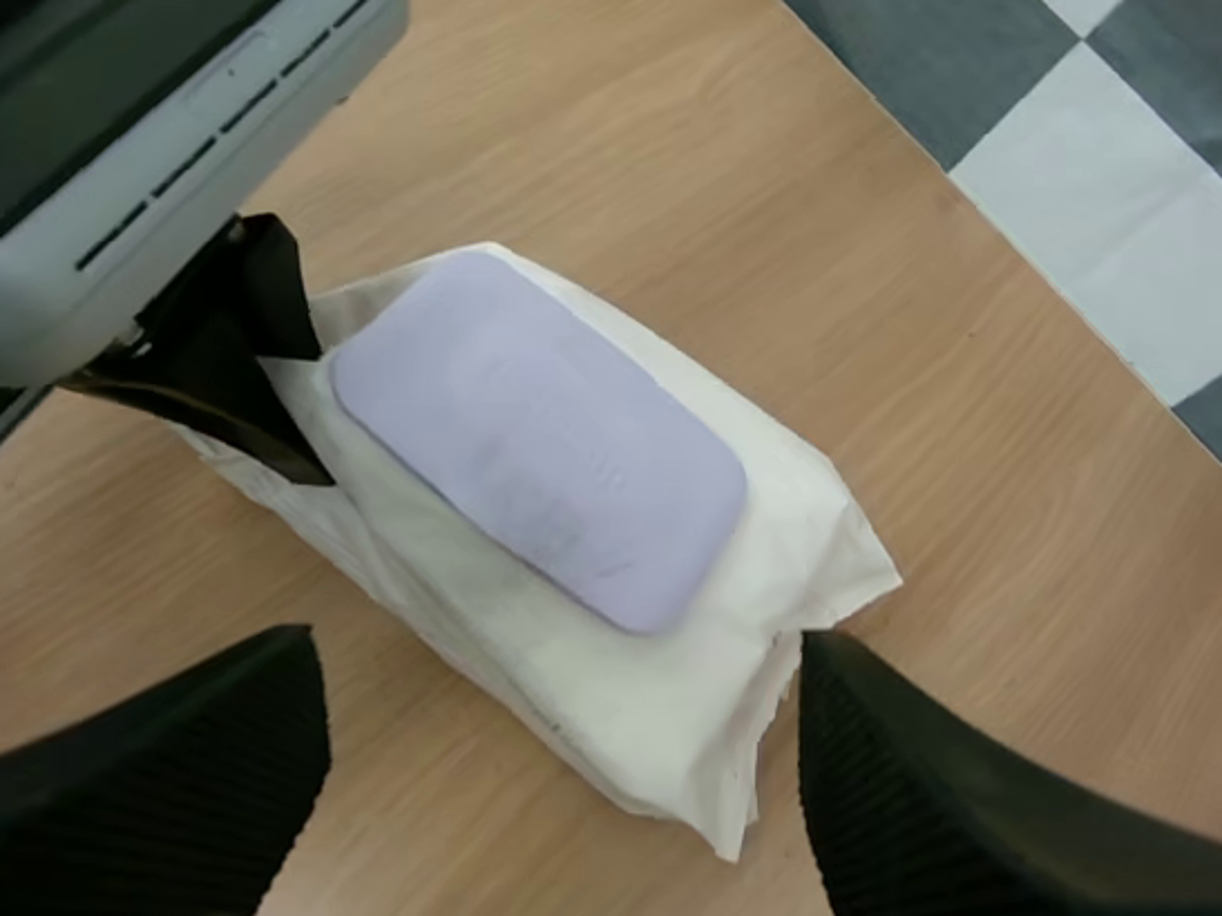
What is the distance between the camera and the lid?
The depth of the lid is 237 mm.

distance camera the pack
The camera is separated from the pack by 231 mm.

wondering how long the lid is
The true length of the lid, not its pixel size, is 114 mm.

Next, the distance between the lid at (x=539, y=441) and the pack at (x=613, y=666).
A straight line from the lid to the pack would be 64 mm long.

